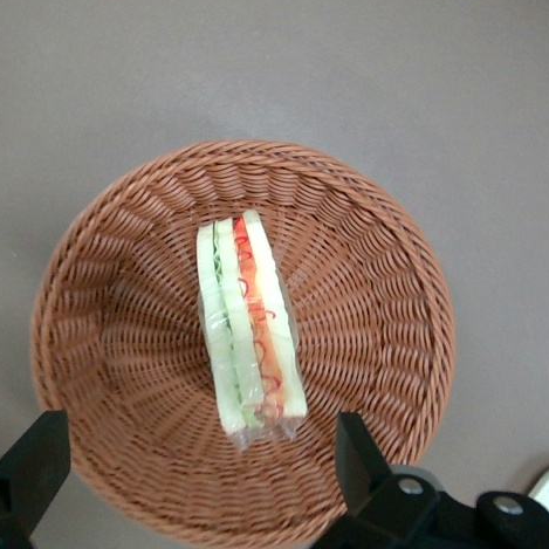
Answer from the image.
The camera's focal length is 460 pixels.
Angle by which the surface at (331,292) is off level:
11°
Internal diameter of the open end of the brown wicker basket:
268 mm
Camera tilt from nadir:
9°
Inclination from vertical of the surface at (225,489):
40°
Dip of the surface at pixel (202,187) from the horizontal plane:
63°
